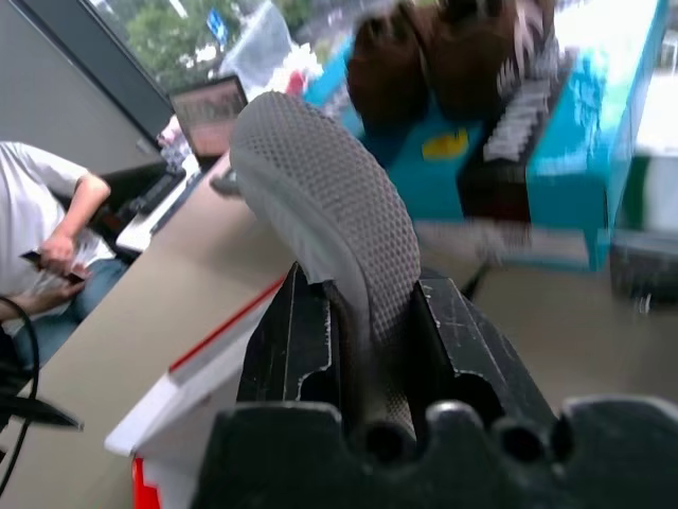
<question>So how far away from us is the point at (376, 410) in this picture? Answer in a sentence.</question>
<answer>The distance between the lens and the point at (376, 410) is 77 mm.</answer>
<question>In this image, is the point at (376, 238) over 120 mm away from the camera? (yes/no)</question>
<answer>No</answer>
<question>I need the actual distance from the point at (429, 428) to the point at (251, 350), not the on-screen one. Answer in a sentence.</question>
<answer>The point at (429, 428) and the point at (251, 350) are 29 mm apart.</answer>
